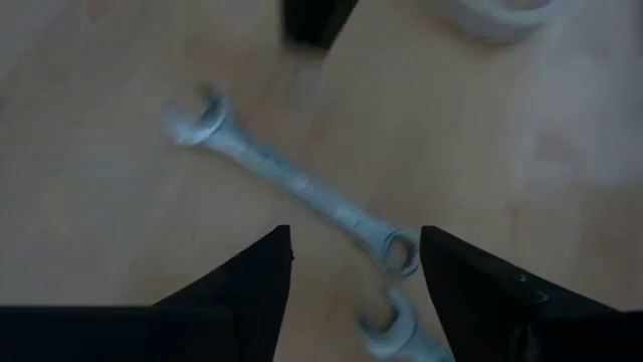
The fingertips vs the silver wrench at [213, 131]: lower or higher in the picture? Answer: Lower.
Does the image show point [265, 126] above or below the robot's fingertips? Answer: Above.
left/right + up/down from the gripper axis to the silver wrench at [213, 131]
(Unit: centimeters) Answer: 6.3 cm left, then 2.4 cm up.
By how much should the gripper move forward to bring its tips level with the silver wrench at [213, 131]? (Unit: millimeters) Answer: 59 mm.
